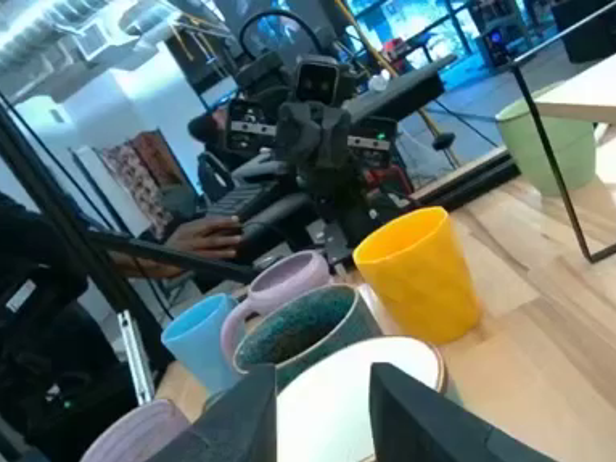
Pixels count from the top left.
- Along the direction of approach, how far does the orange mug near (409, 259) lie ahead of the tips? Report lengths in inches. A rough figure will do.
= 12
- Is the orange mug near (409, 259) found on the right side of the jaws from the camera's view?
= yes
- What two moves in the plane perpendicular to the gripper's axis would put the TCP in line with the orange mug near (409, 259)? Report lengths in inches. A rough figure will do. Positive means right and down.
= (4, 3)
